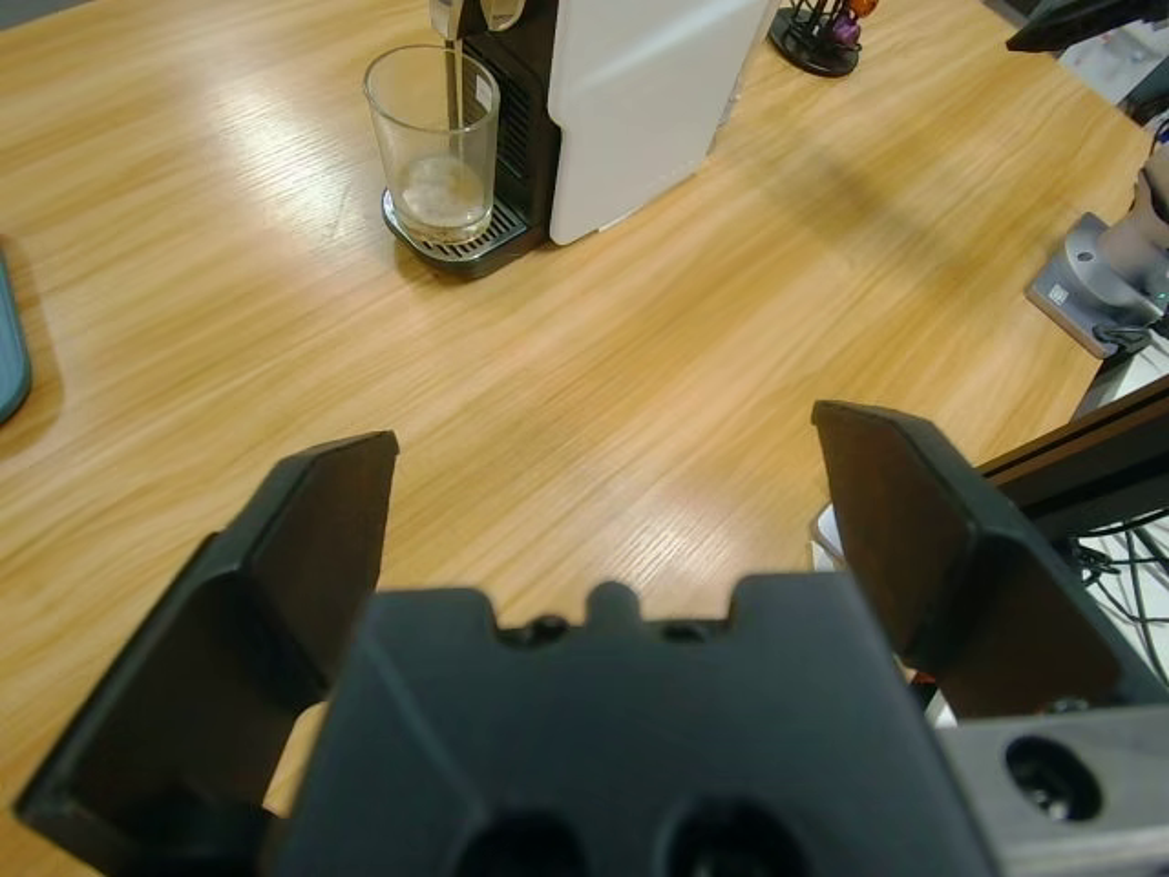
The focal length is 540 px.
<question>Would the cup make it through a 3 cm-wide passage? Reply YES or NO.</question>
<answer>NO</answer>
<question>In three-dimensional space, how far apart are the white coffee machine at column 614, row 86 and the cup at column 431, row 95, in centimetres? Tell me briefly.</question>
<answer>My estimate is 11.1 cm.</answer>
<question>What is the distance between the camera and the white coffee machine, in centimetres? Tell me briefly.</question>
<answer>Close to 31.5 cm.</answer>
